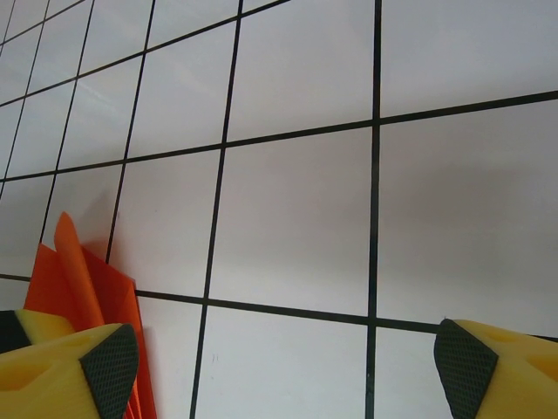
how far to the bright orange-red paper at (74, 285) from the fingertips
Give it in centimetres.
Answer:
Approx. 23.7cm.
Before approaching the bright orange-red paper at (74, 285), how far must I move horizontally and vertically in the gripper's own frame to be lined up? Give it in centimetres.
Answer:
Left by 16.1cm; down by 9.7cm.
